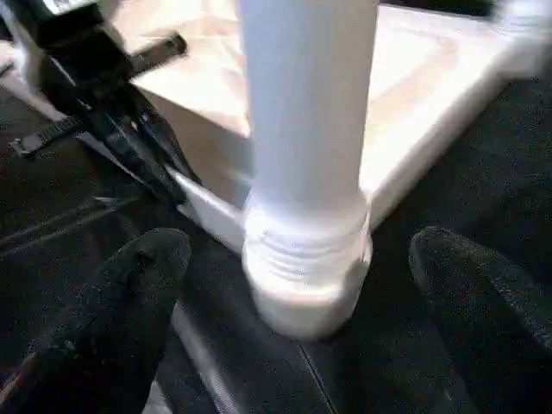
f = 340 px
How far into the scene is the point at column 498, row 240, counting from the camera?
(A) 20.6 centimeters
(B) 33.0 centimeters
A

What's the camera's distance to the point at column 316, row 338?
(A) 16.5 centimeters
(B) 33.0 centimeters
A

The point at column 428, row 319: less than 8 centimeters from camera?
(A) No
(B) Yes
A

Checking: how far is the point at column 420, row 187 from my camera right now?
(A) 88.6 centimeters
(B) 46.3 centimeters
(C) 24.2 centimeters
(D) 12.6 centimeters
C

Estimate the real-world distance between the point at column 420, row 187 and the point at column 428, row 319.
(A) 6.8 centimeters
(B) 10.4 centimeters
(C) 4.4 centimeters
B

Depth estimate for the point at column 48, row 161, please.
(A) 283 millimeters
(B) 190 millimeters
A

